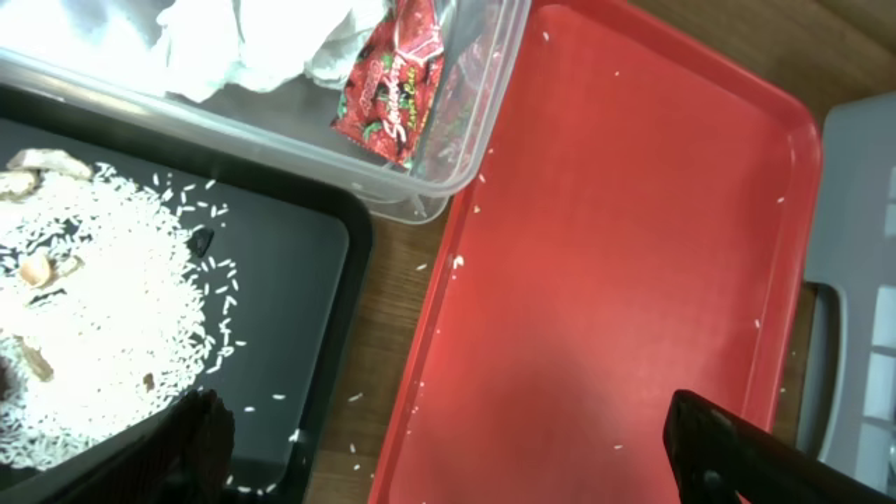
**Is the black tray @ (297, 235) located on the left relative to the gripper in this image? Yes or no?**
Yes

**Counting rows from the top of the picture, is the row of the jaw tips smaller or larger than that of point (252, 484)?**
Smaller

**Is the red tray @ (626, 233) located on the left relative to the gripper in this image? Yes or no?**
No

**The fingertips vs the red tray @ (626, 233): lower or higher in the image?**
Lower

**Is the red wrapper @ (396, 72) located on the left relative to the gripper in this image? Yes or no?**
Yes

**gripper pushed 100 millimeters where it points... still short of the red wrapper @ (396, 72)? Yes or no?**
Yes

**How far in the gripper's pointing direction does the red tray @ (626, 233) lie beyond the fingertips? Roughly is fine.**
9 inches

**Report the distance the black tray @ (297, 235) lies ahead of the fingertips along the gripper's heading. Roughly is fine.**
7 inches

